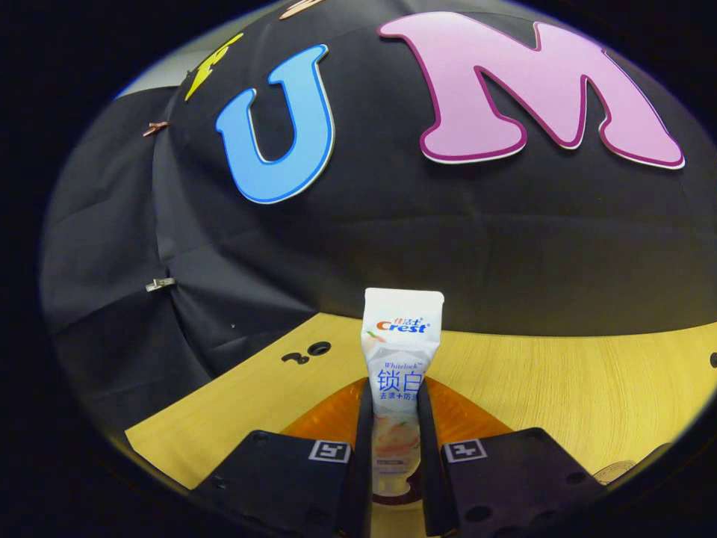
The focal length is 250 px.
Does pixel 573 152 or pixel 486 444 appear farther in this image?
pixel 573 152

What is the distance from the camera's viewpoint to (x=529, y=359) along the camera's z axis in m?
0.28

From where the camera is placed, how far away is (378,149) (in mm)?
278

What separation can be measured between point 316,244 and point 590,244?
1.462 feet

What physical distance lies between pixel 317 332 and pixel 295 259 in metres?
0.20

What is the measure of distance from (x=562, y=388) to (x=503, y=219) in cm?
27.9

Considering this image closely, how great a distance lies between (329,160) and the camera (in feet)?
1.05

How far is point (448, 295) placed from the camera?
370 millimetres

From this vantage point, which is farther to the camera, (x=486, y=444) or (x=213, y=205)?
(x=213, y=205)

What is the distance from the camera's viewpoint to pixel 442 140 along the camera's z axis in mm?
226

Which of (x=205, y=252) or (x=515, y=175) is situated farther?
(x=205, y=252)

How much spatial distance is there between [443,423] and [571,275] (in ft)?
0.98

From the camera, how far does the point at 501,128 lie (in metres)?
0.18

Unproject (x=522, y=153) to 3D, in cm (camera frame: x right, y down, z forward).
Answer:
(17.1, -14.7, 18.8)

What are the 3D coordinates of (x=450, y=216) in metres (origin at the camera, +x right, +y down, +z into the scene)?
(0.116, -0.078, 0.285)

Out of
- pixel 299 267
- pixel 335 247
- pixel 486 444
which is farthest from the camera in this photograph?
pixel 299 267

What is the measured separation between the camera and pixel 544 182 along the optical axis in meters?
0.19

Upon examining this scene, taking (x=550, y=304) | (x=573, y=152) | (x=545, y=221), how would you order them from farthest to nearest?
(x=550, y=304), (x=545, y=221), (x=573, y=152)

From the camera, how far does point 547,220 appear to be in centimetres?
21.4

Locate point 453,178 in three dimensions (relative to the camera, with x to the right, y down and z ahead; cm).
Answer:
(11.0, -12.4, 25.3)

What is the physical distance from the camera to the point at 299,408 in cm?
30.9

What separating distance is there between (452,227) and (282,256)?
380 millimetres

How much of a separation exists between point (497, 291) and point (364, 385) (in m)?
0.28
